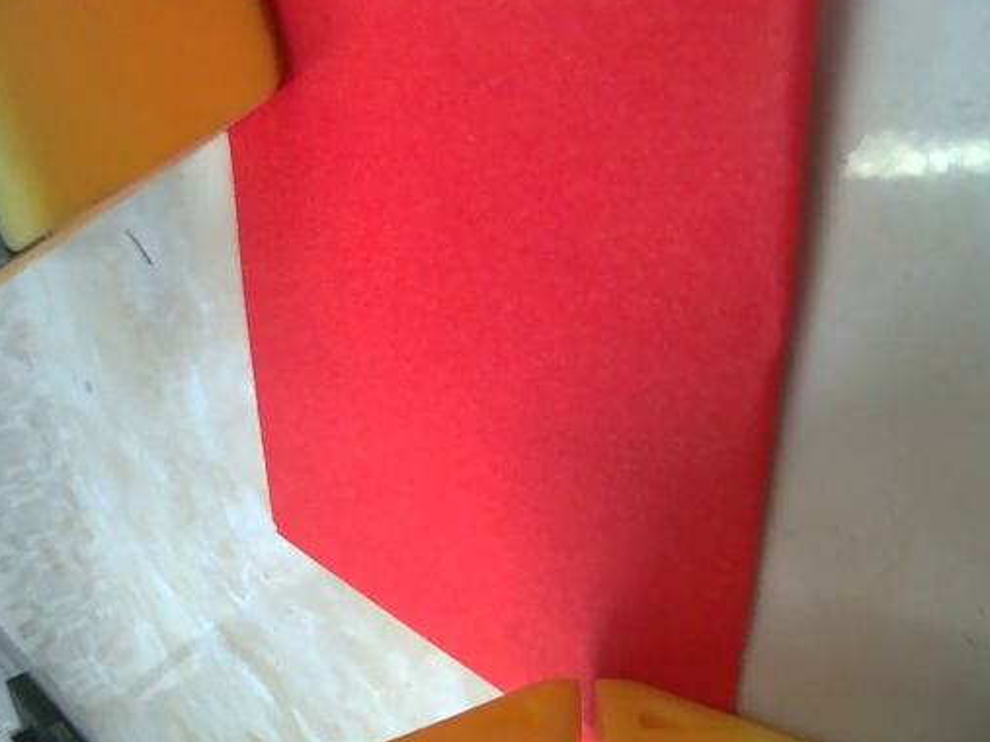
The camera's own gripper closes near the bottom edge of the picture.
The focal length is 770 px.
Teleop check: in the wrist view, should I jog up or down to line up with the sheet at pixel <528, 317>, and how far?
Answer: up by 4.8 cm
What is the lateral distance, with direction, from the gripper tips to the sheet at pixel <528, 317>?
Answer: left by 0.7 cm
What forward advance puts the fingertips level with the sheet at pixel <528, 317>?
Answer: approx. 0.8 cm
